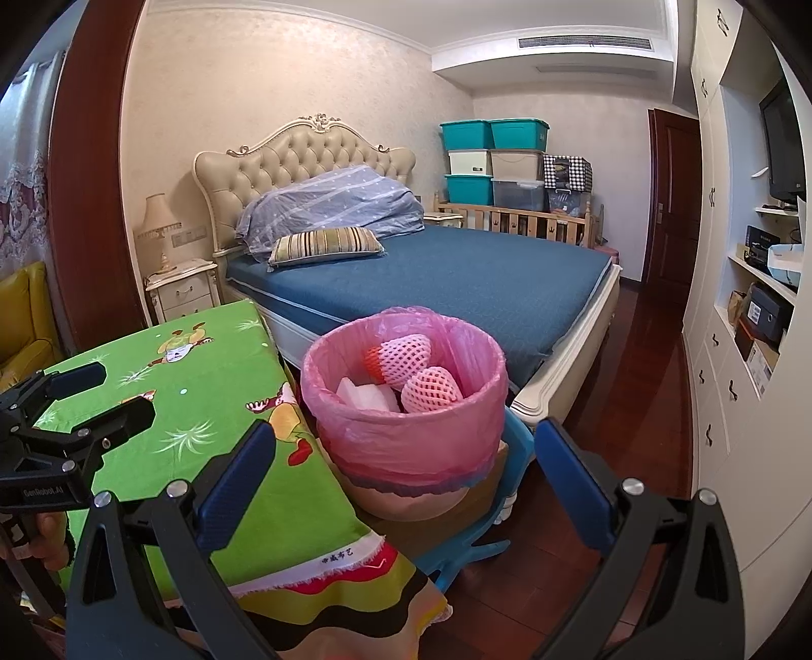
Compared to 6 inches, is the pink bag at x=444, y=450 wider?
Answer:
Yes
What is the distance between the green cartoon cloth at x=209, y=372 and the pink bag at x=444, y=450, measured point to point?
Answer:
32.6 centimetres
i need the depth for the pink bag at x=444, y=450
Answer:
27.1 centimetres
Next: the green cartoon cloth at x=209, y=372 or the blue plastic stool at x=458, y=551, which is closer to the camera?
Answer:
The green cartoon cloth
